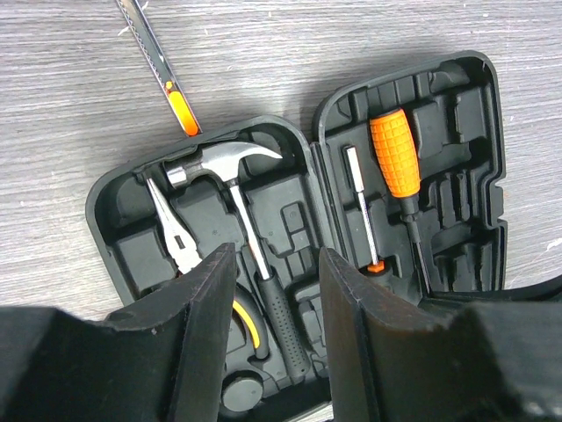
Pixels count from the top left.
In a list sorted by increasing x-coordinate, would an object exactly at the image centre come after or before the ribbed orange tool handle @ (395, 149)?

before

Fill the blank with left or right so the sentence is incorrect for the camera view: 'The gripper is not to the ___ of the ribbed orange tool handle.'

left

